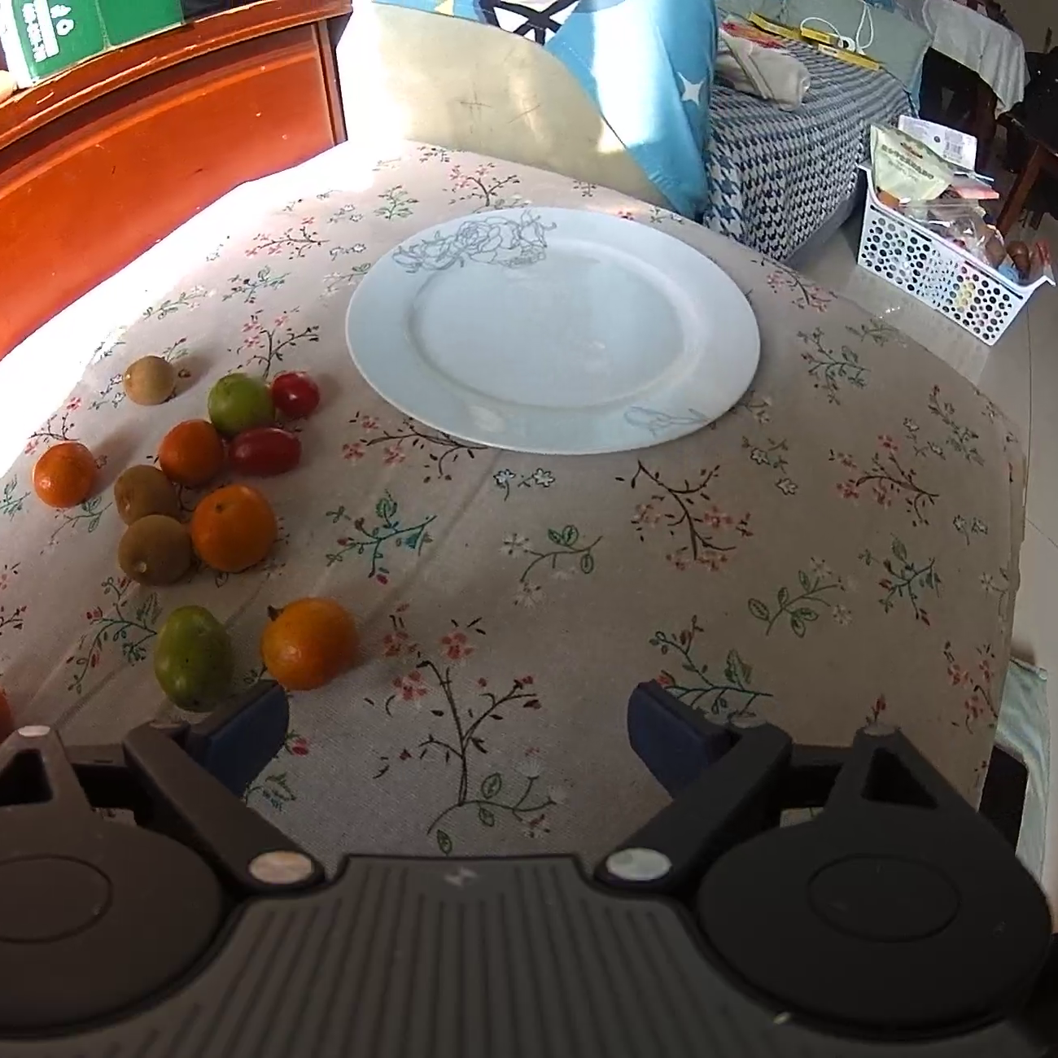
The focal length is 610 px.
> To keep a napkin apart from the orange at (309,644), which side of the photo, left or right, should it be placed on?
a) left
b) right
b) right
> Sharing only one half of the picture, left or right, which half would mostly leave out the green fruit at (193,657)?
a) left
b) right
b) right
